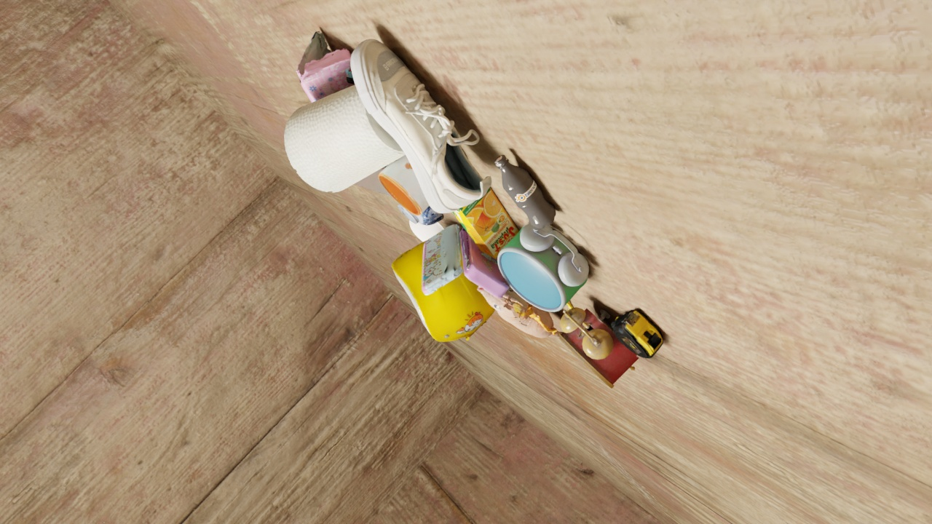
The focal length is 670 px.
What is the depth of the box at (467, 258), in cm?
108.4
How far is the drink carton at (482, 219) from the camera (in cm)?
101.7
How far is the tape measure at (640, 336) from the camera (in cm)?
95.0
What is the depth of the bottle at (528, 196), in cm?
83.5
